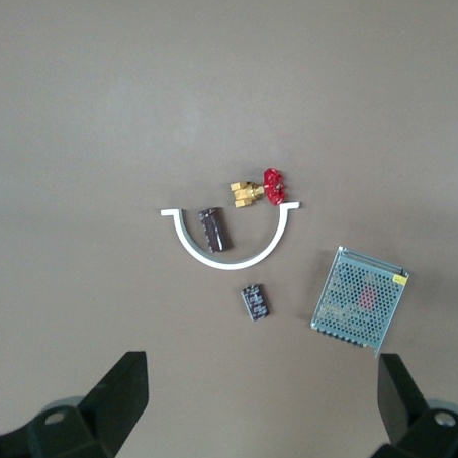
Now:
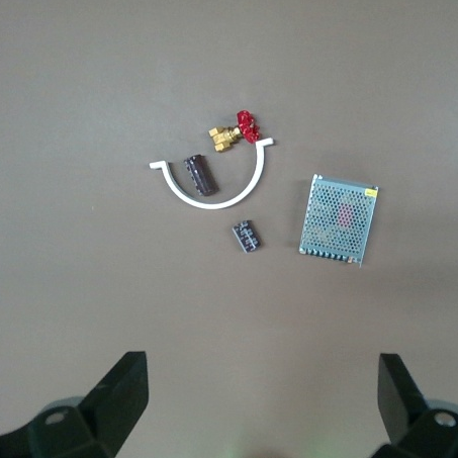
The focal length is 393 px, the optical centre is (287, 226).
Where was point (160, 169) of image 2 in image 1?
[171, 217]
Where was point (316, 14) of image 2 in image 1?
[367, 73]
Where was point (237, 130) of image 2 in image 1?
[261, 189]
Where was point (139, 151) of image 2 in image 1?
[152, 193]
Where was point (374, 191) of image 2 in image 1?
[404, 278]
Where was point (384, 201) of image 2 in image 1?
[413, 288]
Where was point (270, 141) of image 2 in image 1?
[296, 205]
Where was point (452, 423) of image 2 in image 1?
on the gripper
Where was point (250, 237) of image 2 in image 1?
[259, 305]
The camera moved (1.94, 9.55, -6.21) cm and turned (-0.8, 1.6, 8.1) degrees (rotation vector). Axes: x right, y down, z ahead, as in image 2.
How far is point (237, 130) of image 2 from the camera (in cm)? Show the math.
In image 1: (261, 189)
Lens distortion: small
With the camera's turn undone = (261, 189) rotated by (0.8, -1.6, -8.1) degrees = (245, 188)
Disparity in y = 188 - 130 = 58 px
Pixels from centre = 188 - 226 = -38 px
Depth = (focal length * move down - pixels from centre * move ahead) / disparity = (393 * 9.55 - (-38) * (-6.21)) / 58 = (3753.15 - 235.98) / 58 = 3517.17 / 58 = 60.6 cm
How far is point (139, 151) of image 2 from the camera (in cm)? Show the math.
In image 1: (152, 193)
Lens distortion: small
With the camera's turn undone = (152, 193) rotated by (0.8, -1.6, -8.1) degrees = (136, 207)
Disparity in y = 207 - 151 = 56 px
Pixels from centre = 207 - 226 = -19 px
Depth = (focal length * move down - pixels from centre * move ahead) / disparity = (393 * 9.55 - (-19) * (-6.21)) / 56 = (3753.15 - 117.99) / 56 = 3635.16 / 56 = 64.9 cm
